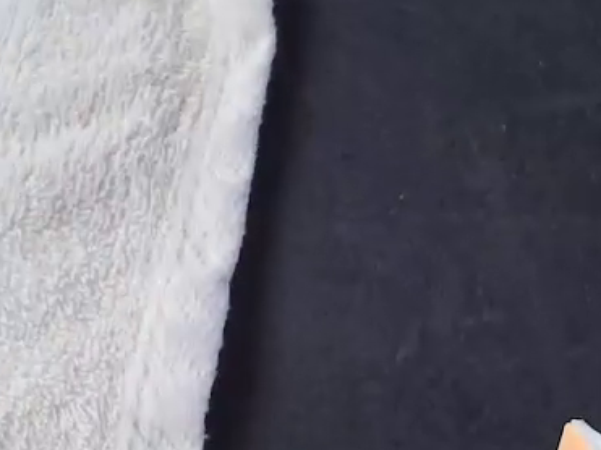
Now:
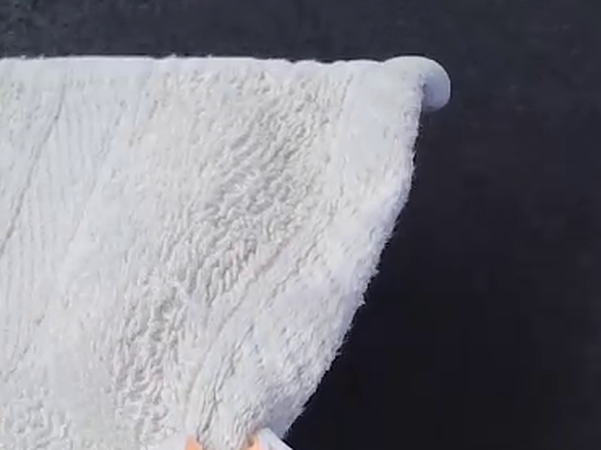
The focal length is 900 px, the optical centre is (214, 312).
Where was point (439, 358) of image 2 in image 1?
[275, 173]
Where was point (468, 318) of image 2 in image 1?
[301, 136]
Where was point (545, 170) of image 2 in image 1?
[370, 6]
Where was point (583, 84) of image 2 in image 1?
out of view
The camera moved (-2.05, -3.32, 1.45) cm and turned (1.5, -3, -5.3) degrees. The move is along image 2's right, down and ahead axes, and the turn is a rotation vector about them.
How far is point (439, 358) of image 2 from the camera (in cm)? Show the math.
Match in image 1: (275, 173)
Lens distortion: too large to triangulate
Depth by eye ≈ 18.0 cm
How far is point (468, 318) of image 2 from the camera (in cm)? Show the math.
Match in image 1: (301, 136)
Lens distortion: too large to triangulate
Depth by eye ≈ 18.3 cm
